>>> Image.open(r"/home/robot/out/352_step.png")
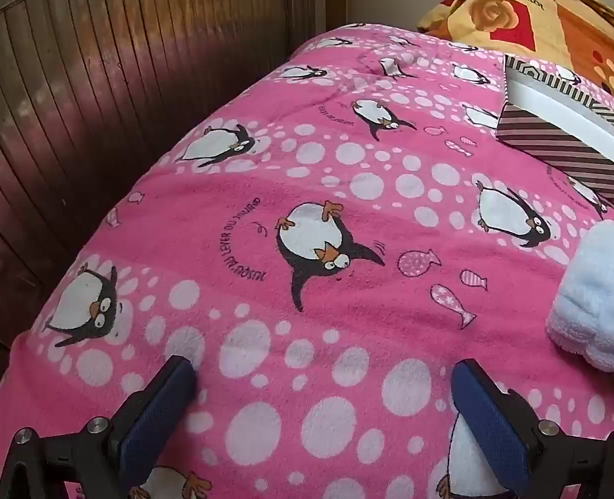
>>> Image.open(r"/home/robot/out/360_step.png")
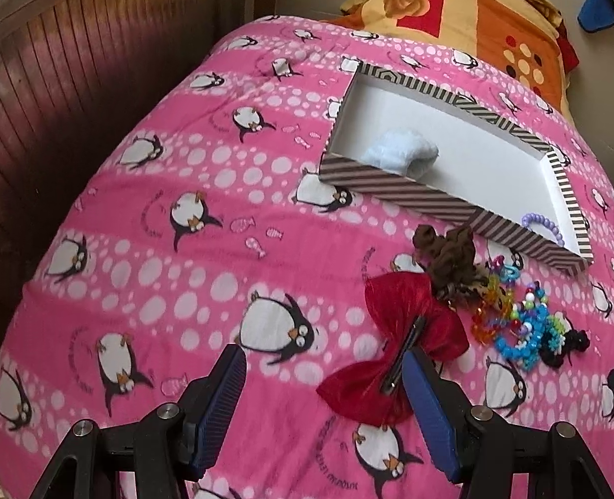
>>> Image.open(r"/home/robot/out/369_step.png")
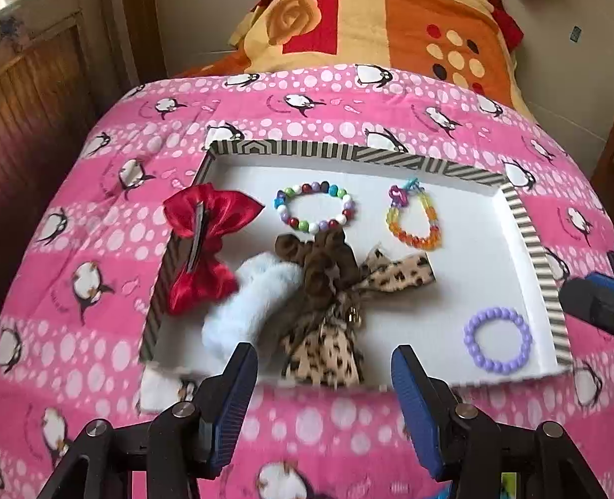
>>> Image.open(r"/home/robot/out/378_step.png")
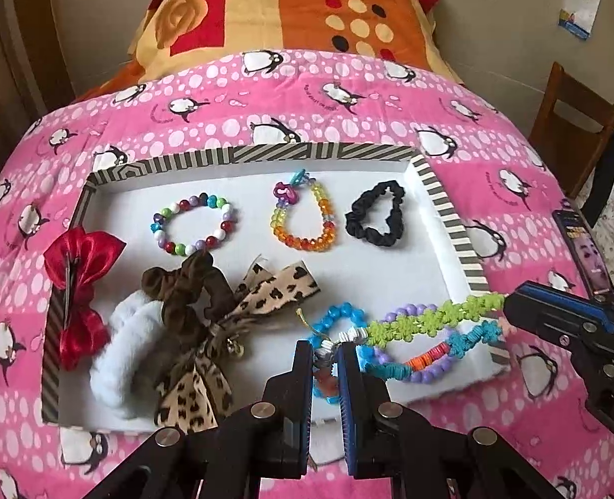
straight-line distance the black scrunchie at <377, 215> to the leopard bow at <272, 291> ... 130 millimetres.
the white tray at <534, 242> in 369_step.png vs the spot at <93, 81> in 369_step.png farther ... The spot at <93, 81> in 369_step.png.
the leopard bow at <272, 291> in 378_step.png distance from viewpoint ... 198 millimetres.
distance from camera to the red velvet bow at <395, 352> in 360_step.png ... 181 millimetres.
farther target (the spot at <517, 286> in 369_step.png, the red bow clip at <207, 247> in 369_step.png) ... The spot at <517, 286> in 369_step.png.
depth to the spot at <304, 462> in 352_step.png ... 80 millimetres.
